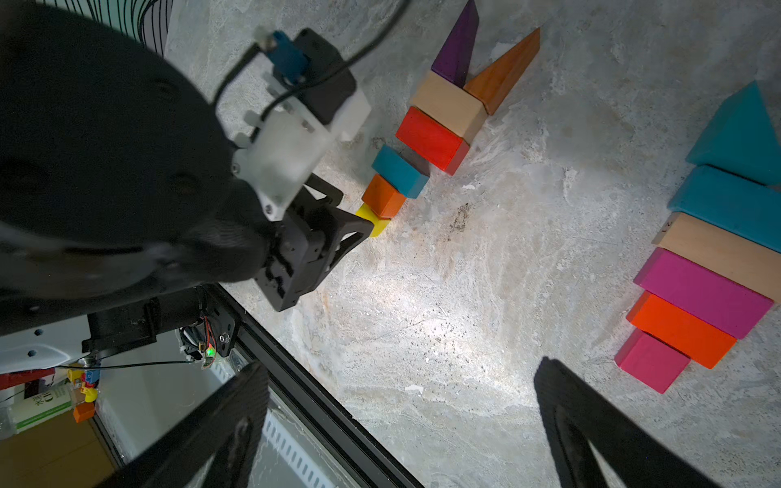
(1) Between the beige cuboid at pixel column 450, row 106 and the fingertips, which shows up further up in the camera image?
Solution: The beige cuboid at pixel column 450, row 106
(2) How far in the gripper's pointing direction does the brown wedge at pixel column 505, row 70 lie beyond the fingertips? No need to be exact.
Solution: 19 cm
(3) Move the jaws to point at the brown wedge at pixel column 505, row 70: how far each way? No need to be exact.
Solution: Right 8 cm, up 10 cm
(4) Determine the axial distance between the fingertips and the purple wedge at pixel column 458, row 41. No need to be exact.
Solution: 22 cm
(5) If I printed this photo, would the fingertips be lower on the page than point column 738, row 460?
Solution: No
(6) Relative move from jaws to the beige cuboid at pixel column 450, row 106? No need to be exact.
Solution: Right 4 cm, up 8 cm, forward 20 cm
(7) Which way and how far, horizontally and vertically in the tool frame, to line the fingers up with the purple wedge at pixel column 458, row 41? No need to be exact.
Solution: Right 5 cm, up 13 cm
